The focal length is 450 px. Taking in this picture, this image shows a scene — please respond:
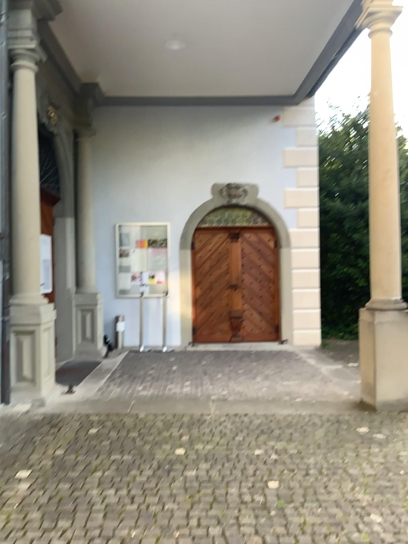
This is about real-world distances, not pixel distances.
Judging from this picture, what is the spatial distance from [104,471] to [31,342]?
74.8 inches

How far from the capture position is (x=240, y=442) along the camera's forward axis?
3799 mm

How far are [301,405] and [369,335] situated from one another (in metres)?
1.15

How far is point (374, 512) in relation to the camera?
2678 millimetres

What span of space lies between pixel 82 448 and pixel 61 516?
40.9 inches

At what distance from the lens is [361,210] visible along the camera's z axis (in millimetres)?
4684

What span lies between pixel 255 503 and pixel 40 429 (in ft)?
7.05

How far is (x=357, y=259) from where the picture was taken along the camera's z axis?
15.6 feet

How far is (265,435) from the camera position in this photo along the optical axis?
396 centimetres

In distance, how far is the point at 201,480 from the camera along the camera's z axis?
3066mm

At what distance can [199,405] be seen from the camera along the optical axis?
15.7 feet

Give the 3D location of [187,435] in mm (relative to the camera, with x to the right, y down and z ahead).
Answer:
(-139, 1468, 3934)

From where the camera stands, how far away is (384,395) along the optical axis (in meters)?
4.23

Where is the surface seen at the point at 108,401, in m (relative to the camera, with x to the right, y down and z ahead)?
(-1.00, 1.43, 4.81)

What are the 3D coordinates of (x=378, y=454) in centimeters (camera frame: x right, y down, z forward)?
(137, 148, 356)

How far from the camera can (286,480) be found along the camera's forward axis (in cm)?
308
